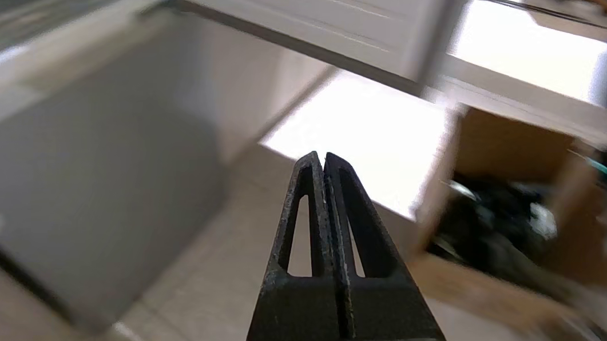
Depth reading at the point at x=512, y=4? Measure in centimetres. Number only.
77.8
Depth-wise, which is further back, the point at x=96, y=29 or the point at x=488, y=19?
point at x=488, y=19
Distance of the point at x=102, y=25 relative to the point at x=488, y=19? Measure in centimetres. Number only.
70.7
